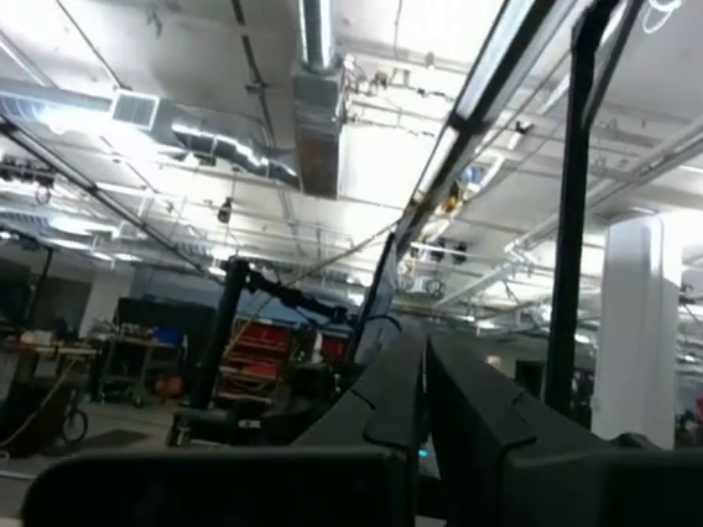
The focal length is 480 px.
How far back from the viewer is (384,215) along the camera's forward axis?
452.9 centimetres

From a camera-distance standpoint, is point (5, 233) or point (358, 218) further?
point (5, 233)

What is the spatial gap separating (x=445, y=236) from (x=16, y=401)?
4.196 meters

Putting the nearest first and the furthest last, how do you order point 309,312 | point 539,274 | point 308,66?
point 309,312 < point 308,66 < point 539,274

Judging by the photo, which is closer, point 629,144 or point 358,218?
point 629,144

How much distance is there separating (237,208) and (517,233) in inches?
112.36

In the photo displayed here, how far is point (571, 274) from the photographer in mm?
818

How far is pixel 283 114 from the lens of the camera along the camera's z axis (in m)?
3.423

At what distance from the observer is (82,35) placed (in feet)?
9.995

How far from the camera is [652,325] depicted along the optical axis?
127.23 inches

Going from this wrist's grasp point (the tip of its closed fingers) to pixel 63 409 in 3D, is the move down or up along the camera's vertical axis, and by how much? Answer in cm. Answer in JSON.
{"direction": "down", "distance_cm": 135.9}

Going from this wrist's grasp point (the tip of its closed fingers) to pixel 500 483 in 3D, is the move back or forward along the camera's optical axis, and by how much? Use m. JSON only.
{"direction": "back", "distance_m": 0.051}

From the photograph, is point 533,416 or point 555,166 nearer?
point 533,416

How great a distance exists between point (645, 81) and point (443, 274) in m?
2.868

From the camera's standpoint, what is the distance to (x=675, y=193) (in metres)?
3.172

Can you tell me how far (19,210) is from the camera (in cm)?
535.8

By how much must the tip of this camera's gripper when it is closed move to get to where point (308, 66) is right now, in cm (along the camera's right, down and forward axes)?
(-24.4, -107.0, 244.2)

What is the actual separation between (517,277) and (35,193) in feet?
16.548

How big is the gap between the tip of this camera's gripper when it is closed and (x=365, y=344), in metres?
1.172

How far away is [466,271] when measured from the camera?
4.877 metres

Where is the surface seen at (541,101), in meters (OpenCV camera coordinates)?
(1.061, -0.905, 2.589)

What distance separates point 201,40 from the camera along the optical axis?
287.5 centimetres

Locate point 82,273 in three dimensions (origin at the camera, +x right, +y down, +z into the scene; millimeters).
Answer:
(-2997, 108, 5466)

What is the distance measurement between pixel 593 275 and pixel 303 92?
10.724 feet

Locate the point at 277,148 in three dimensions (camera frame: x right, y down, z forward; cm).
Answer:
(-57.0, -89.5, 374.5)

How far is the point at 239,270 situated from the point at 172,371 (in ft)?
14.896

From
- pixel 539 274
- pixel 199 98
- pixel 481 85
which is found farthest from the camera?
pixel 539 274
